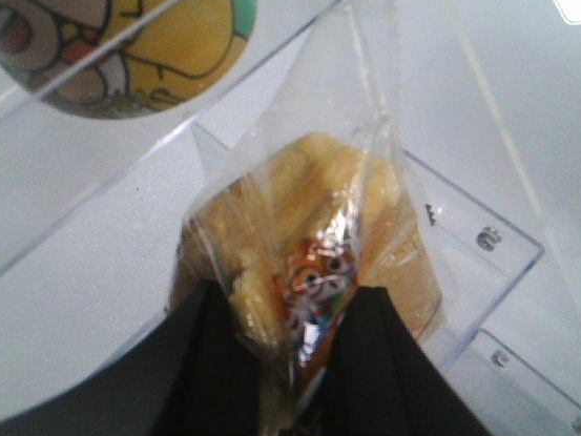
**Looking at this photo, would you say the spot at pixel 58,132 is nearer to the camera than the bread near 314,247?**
Nope

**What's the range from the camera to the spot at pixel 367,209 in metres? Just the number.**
0.115

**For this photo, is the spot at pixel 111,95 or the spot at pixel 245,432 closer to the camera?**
spot at pixel 245,432

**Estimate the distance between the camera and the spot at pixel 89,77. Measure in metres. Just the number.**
0.107

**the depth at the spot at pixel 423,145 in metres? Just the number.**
0.344

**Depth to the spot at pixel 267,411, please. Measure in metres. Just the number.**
0.100

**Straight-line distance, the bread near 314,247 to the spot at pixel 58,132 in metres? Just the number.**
0.331

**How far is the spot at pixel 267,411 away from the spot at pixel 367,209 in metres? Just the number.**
0.047

